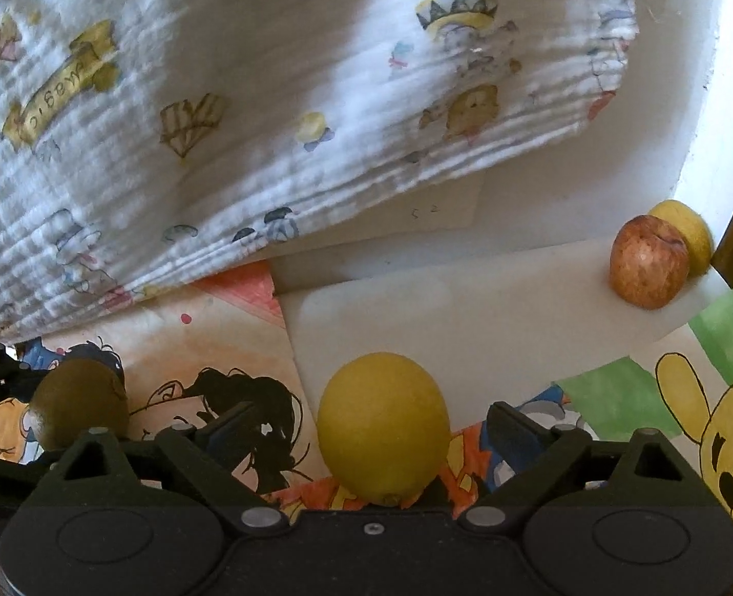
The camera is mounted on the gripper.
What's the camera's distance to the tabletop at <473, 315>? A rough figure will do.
9 inches or so.
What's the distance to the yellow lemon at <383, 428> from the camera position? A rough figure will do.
Maybe 5 inches.
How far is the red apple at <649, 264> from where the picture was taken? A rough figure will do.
Its depth is about 8 inches.
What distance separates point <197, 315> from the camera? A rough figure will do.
Close to 9 inches.
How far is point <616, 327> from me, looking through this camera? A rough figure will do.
Looks like 9 inches.
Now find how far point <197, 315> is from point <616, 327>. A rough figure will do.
Somewhere around 11 inches.
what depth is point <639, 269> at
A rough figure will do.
About 8 inches from the camera.
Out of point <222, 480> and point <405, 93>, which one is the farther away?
Probably point <405, 93>.
